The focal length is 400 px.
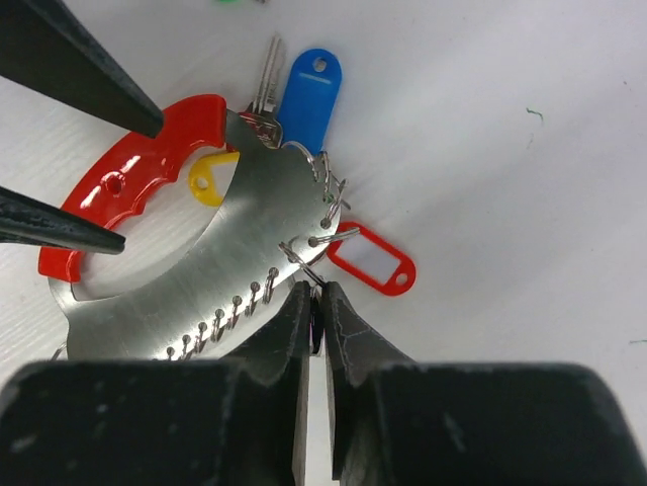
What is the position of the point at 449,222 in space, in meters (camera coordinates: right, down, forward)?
(0.059, -0.010, 0.186)

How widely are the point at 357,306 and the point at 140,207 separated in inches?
4.28

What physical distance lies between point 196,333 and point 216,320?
0.011 m

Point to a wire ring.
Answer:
[301, 261]

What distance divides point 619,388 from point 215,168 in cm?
23.9

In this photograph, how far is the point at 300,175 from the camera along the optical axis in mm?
167

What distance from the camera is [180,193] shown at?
177mm

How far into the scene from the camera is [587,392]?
0.034 metres

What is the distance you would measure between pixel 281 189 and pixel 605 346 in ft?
0.612

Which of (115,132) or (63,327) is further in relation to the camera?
(63,327)

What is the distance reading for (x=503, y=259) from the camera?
7.53 inches

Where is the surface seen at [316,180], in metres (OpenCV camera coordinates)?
(-0.003, -0.027, 0.167)

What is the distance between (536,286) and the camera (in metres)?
0.195

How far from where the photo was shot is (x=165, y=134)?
0.160m

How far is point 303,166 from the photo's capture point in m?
0.167

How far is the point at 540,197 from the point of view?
0.185 m

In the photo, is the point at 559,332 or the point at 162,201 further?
the point at 559,332
